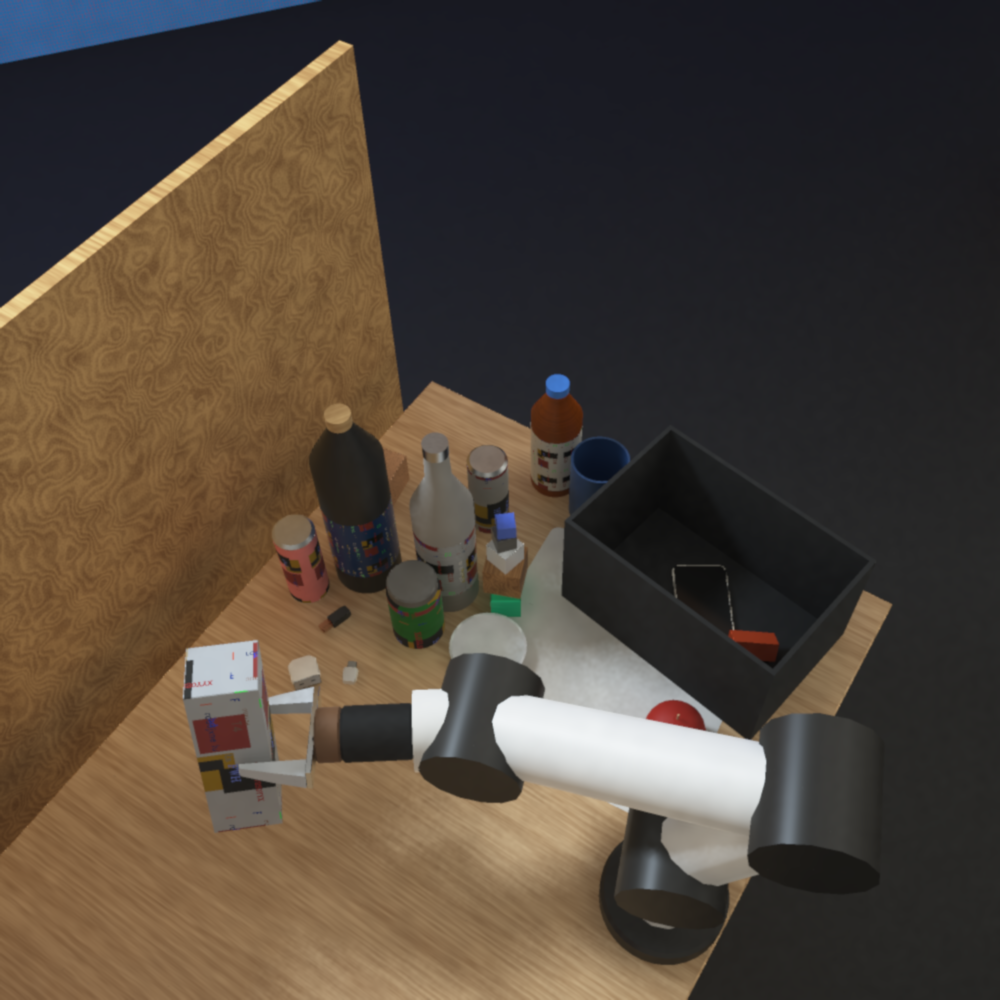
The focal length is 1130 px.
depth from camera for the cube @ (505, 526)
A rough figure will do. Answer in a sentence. Measured from the camera, the cube @ (505, 526) is 1.3m away.
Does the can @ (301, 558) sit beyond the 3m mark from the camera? No.
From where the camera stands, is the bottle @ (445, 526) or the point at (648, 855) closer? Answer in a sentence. Of the bottle @ (445, 526) and the point at (648, 855), the camera is closer to the point at (648, 855).
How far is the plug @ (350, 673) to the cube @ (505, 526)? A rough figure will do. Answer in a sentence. Taking depth into account, the plug @ (350, 673) and the cube @ (505, 526) are 0.3m apart.
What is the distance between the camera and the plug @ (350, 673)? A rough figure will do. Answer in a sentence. The camera is separated from the plug @ (350, 673) by 1.4m.
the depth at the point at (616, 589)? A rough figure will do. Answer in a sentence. The z-distance from the camera to the point at (616, 589) is 1.4m.
